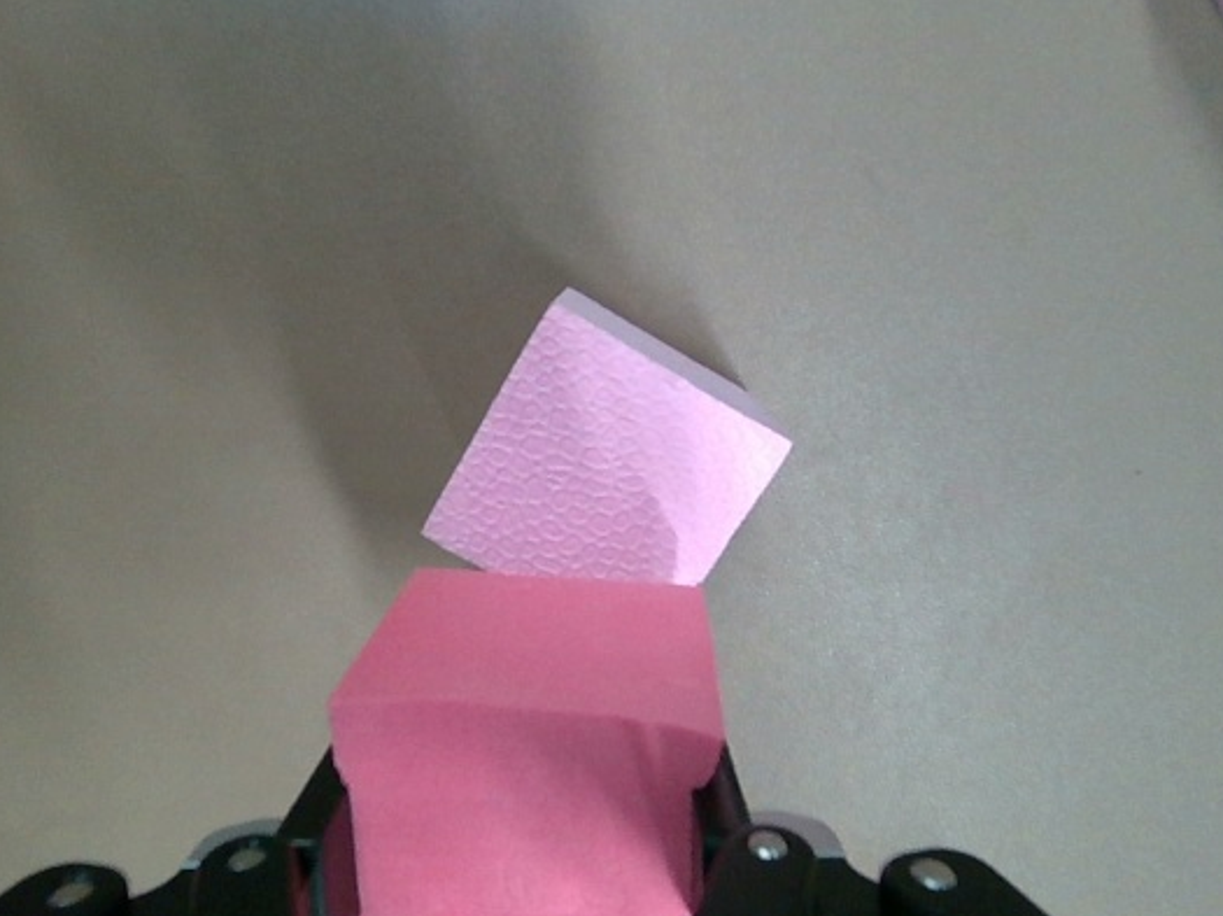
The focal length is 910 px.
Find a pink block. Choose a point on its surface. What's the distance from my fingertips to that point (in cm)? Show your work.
Where the fingertips would meet: pixel (531, 760), depth ≈ 16.4 cm
Pink block: pixel (611, 471), depth ≈ 19.2 cm
Forward = object depth − fingertip depth = 19.2 − 16.4 = 2.8 cm
Right of the fingertips ≈ 1.5 cm
Down from the fingertips ≈ -5.1 cm
Straight-line distance = √(forward² + right² + down²) = √(2.8² + 1.5² + (-5.1)²) = 6.0 cm
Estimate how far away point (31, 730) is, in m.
0.282
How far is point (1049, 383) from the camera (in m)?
0.245
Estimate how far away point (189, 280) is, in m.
0.250
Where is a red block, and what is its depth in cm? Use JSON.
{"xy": [525, 767], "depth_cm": 13.0}
